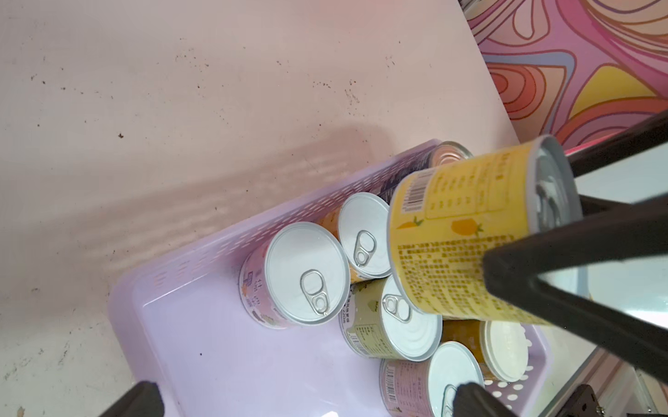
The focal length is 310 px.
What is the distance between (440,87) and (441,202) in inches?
18.76

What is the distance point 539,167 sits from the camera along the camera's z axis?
0.137m

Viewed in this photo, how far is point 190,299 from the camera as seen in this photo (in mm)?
234

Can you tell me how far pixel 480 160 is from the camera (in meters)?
0.153

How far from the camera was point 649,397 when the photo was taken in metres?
0.606

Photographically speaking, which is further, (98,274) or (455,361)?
(455,361)

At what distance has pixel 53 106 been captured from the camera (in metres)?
0.226

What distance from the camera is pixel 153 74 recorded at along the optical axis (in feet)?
0.922

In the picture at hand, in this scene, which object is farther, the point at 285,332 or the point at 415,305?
the point at 285,332

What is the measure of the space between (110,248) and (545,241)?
26.2cm

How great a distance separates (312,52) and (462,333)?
0.360 m

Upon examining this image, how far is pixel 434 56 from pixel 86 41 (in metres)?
0.524

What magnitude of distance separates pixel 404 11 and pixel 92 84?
0.520m

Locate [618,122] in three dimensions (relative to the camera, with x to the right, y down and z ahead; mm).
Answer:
(504, -142, 610)

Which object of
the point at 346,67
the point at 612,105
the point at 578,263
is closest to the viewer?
the point at 578,263

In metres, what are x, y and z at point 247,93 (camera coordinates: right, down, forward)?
(-0.095, -0.115, 0.332)

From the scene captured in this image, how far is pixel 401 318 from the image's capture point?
271 millimetres

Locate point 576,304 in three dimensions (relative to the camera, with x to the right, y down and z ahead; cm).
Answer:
(8.0, 3.0, 10.9)

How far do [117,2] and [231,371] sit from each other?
1.091 ft

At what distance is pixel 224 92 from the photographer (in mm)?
317

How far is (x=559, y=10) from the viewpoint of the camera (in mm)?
660

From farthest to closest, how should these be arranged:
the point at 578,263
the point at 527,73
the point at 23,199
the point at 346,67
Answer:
1. the point at 527,73
2. the point at 346,67
3. the point at 23,199
4. the point at 578,263

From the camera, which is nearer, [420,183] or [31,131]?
[420,183]
